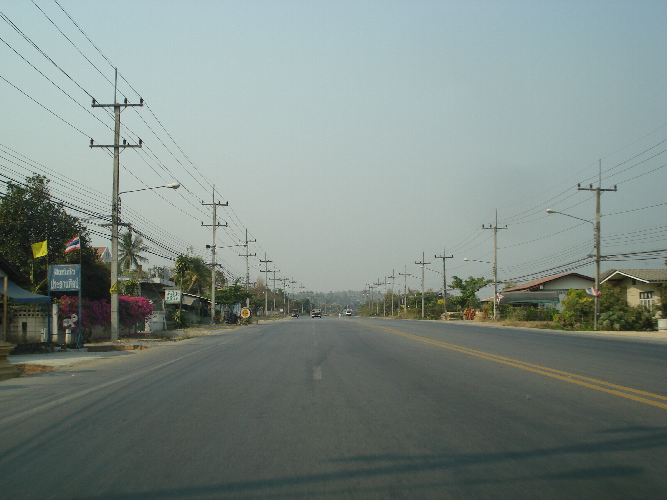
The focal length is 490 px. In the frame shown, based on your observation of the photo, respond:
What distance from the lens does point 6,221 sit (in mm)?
28125

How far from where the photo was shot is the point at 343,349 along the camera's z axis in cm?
1697

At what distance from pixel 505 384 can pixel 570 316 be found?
3446cm

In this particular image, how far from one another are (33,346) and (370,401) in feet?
52.1

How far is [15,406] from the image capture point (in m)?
8.01

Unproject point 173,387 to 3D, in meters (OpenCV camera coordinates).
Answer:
(-3.06, 2.63, 9.44)

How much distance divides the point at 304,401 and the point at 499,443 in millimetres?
3361

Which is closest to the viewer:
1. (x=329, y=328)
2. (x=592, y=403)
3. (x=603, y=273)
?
(x=592, y=403)

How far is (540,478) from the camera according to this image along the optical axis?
14.4 ft

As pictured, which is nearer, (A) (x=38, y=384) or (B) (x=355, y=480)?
(B) (x=355, y=480)

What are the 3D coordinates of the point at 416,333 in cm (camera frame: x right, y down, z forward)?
(446, 447, 2647)

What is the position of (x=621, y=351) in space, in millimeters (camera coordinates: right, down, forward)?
(9460, 3332, 16266)

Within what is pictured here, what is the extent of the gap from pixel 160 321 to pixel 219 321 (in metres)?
22.4

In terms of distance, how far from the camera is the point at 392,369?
11469 mm

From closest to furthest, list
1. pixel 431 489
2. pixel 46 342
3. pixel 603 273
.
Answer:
pixel 431 489
pixel 46 342
pixel 603 273

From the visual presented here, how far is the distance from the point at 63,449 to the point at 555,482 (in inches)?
199

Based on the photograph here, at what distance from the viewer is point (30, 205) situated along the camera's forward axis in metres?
28.7

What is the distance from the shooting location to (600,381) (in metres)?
9.41

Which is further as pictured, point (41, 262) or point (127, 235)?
point (127, 235)

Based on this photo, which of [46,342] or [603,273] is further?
[603,273]

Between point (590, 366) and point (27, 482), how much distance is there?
11.5 m

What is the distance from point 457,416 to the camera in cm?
662

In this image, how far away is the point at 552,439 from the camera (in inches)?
217
